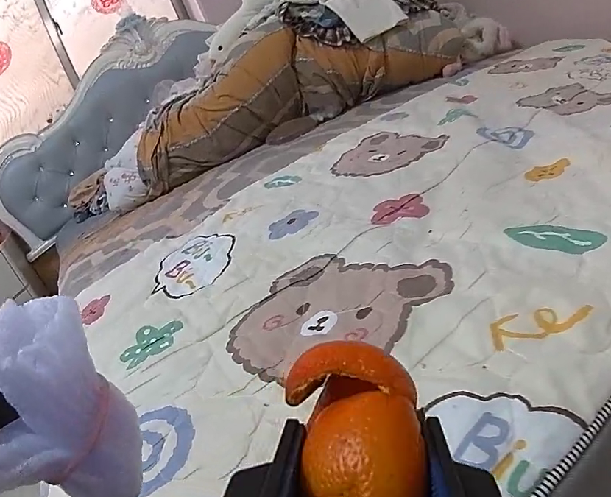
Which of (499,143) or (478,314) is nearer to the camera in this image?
(478,314)

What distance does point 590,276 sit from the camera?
33.6cm

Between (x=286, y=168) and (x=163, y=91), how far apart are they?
1.244m

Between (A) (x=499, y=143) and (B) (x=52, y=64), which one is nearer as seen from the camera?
(A) (x=499, y=143)

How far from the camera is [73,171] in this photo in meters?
1.962

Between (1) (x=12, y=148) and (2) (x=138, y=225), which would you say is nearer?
(2) (x=138, y=225)

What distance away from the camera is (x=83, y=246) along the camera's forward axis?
4.509 feet

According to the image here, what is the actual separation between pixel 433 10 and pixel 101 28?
69.75 inches

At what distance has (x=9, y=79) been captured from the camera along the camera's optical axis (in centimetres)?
191.6

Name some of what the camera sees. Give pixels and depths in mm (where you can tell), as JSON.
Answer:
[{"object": "orange peel", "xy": [361, 485], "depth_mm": 88}, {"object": "window", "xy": [15, 1]}]

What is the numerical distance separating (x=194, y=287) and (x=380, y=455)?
0.588 meters

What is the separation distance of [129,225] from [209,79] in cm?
61.2

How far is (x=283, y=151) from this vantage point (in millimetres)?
1296

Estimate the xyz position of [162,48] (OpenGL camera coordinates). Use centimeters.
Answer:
(-75.5, 104.7, -210.3)

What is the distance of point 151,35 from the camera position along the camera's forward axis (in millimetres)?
2080

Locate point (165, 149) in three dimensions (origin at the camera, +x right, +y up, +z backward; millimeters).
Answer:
(-475, 340, -1459)

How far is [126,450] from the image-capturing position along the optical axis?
146 millimetres

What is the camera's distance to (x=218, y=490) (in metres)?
0.297
